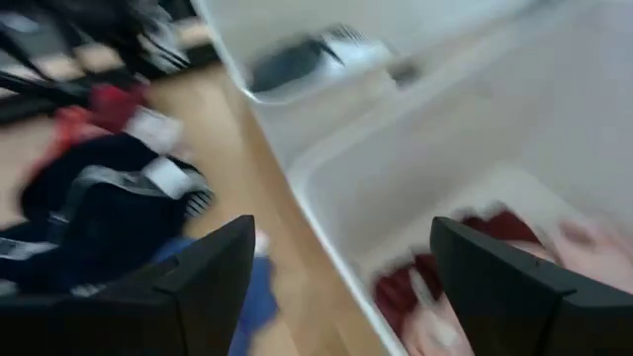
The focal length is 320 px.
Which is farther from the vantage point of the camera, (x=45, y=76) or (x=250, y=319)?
(x=45, y=76)

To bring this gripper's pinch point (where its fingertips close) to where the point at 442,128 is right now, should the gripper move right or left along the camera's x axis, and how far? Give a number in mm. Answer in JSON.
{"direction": "right", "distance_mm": 102}

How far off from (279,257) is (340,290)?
0.087 meters

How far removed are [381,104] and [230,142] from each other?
0.287m

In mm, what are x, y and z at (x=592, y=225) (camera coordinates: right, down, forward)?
(310, 54, 353)

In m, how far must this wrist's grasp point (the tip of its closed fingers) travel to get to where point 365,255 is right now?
0.285

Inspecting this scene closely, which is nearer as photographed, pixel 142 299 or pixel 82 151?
pixel 142 299

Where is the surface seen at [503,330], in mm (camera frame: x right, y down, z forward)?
(43, 35, 72)

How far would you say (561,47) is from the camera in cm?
27.8

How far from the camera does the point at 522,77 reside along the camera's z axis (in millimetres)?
286

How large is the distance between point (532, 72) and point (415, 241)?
21.2 cm

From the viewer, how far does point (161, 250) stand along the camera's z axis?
403 millimetres

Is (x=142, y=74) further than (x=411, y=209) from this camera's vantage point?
Yes

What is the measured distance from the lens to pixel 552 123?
34.4 cm

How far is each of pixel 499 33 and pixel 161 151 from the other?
43.3 cm

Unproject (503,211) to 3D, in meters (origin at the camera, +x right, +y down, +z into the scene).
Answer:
(0.216, 0.038, 0.363)

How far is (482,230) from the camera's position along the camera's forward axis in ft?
1.110

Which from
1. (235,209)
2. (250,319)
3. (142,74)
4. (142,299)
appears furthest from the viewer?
(142,74)

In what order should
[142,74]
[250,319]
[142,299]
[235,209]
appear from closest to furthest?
[142,299] < [250,319] < [235,209] < [142,74]

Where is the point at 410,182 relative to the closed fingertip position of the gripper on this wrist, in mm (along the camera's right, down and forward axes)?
(86, -14, 212)

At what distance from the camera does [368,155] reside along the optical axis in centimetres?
25.0

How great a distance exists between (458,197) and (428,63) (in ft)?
0.579

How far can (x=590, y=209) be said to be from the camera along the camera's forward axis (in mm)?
356

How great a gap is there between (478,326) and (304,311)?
318 mm

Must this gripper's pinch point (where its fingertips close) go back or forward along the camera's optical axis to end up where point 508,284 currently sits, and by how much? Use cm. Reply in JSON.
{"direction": "back", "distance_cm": 3.9}

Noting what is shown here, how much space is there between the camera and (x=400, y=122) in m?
0.245

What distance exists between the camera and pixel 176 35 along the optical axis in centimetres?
66.9
